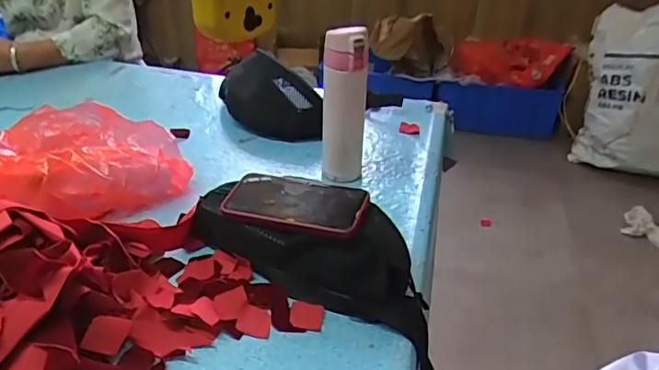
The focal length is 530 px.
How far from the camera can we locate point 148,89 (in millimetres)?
1044

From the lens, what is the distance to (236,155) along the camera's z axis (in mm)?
823

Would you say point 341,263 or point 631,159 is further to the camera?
point 631,159

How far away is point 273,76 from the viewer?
0.97m

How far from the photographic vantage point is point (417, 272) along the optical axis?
625 millimetres

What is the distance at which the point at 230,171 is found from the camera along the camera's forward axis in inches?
30.82

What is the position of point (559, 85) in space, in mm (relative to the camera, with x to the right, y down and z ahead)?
(996, -433, 2303)

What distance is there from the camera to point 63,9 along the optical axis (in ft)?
3.92

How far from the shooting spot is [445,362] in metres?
1.36

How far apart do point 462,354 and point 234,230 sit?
97.1cm

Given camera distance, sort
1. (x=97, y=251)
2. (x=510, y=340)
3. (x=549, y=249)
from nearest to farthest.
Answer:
(x=97, y=251), (x=510, y=340), (x=549, y=249)

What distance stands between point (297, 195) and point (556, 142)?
6.840 feet

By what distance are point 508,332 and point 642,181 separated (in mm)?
1011

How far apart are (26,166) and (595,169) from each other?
2.06 metres

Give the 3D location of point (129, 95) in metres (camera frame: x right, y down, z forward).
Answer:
(-0.388, -0.174, 1.030)

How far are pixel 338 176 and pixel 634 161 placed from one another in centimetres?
175.8

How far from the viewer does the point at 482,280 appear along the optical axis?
1.62 meters

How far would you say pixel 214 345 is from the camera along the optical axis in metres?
0.53

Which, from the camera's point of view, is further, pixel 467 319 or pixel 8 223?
pixel 467 319

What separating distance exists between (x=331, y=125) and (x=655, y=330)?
4.229ft

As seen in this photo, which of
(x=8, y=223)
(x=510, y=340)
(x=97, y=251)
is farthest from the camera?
(x=510, y=340)

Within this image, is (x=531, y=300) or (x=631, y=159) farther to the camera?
(x=631, y=159)

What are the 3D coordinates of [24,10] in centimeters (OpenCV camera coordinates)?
(-68.9, -39.4, 119.9)
